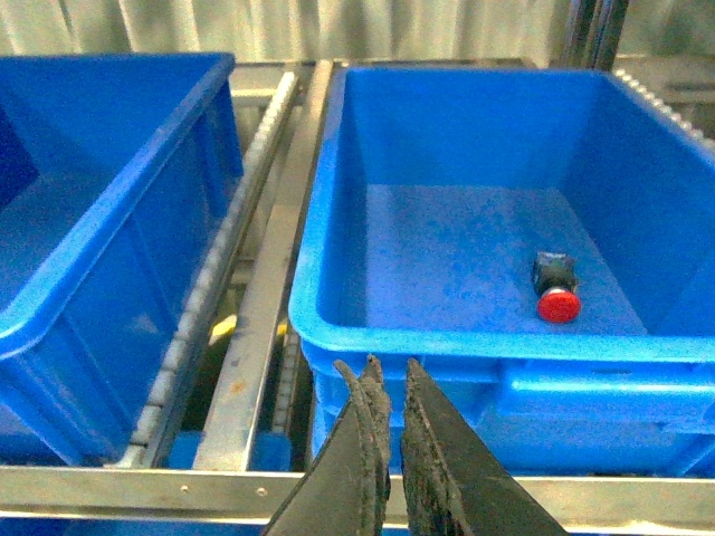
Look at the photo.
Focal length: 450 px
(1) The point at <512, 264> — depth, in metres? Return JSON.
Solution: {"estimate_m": 0.522}
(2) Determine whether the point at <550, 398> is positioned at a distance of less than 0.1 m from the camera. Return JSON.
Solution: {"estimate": false}
